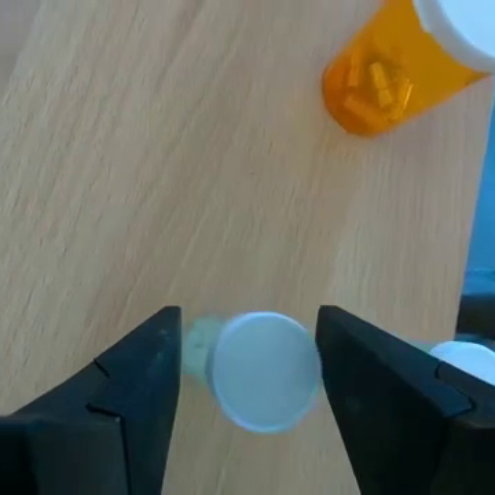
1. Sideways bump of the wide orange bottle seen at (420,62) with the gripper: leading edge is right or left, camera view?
right
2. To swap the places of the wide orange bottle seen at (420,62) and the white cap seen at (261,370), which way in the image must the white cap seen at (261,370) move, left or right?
right
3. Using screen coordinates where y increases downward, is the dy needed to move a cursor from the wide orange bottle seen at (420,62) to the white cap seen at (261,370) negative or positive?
positive
